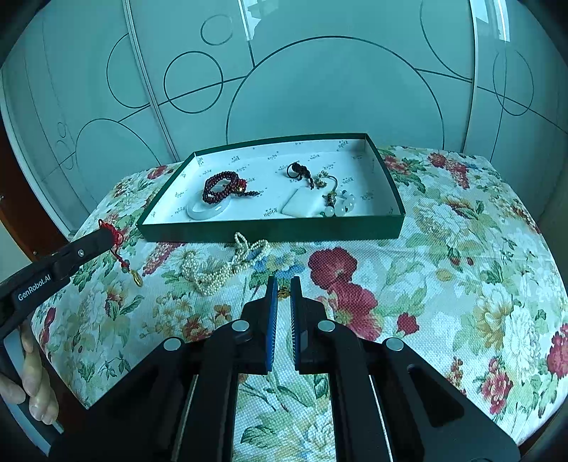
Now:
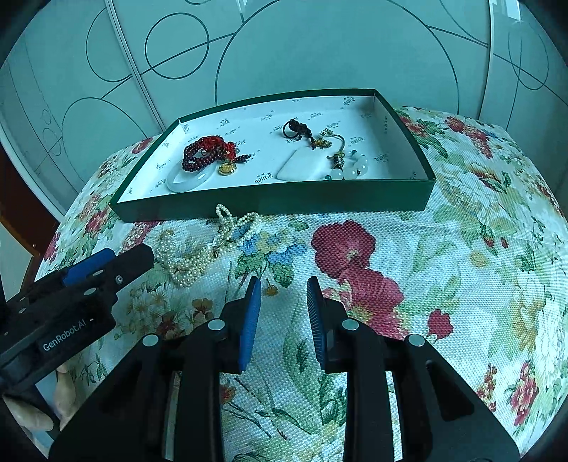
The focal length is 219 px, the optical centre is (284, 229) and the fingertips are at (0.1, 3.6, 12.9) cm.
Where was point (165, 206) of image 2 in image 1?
[188, 231]
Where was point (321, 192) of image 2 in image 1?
[316, 225]
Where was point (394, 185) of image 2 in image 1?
[374, 219]
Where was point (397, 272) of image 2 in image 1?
[373, 285]
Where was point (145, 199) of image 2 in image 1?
[168, 224]
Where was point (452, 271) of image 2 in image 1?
[419, 284]
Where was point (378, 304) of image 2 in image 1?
[357, 308]
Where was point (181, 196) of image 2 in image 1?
[202, 224]
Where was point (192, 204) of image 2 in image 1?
[212, 231]
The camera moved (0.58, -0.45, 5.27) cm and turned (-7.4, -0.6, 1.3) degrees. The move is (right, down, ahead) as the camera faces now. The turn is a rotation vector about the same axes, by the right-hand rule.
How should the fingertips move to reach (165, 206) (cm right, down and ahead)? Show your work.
In image 1: (188, 231)
Lens distortion: too large to triangulate
Estimated depth ≈ 18.7 cm
Right of the camera ≈ -11.4 cm
Down from the camera ≈ -2.2 cm
From the fingertips = (right, down, depth) - fingertips = (-11.4, -2.2, 18.7) - (0.1, 3.6, 12.9) = (-11.5, -5.8, 5.8) cm
Would closing now pinch that exact spot? no
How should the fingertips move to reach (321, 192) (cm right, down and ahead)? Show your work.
In image 1: (316, 225)
Lens distortion: small
Corrected for the turn = (316, 225) rotated by (7.4, 0.6, -1.3) degrees = (318, 196)
Disparity in y = 196 - 192 = 4 px, too small to triangulate
Estimated depth ≈ 15.6 cm
Right of the camera = (x - centre x) × depth / focal length = (321 - 284) × 15.6 / 219 = 2.6 cm
Down from the camera = (y - centre y) × depth / focal length = (192 - 229) × 15.6 / 219 = -2.6 cm
From the fingertips = (right, down, depth) - fingertips = (2.6, -2.6, 15.6) - (0.1, 3.6, 12.9) = (2.5, -6.2, 2.7) cm
Would closing now pinch that exact spot? no
